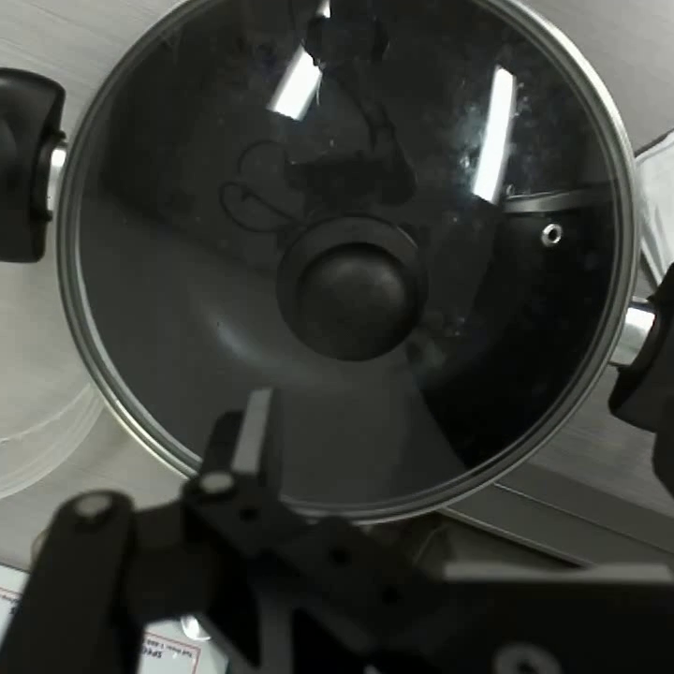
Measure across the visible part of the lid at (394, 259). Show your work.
True span ≈ 23.9 cm
Edge pixels: (62, 259), (634, 259)
Span in pixels = 634 - 62 = 572 px
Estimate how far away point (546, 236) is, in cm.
28.5
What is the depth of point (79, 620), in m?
0.09
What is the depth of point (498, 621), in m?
0.08
